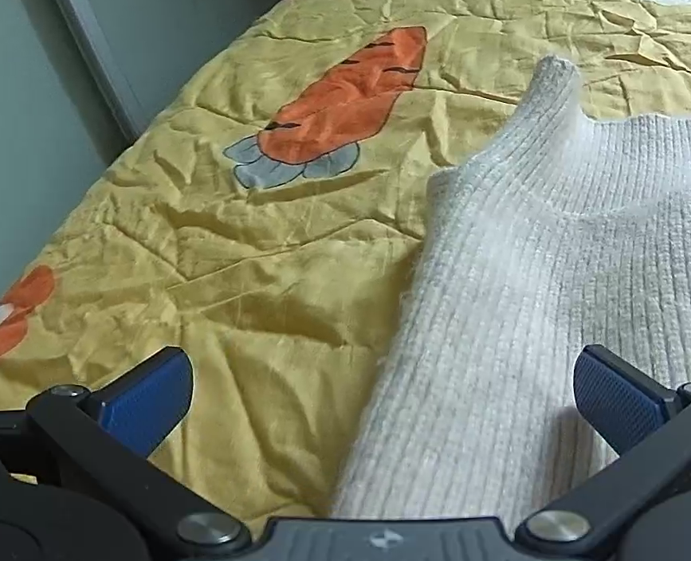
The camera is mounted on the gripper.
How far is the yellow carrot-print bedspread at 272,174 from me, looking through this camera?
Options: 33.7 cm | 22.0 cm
33.7 cm
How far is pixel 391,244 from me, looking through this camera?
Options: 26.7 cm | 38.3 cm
26.7 cm
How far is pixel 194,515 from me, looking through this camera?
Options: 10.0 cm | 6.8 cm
6.8 cm
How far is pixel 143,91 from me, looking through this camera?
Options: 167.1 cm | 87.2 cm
87.2 cm
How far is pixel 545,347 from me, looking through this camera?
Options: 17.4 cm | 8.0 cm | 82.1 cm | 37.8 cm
17.4 cm
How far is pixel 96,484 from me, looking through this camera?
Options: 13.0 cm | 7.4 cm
7.4 cm
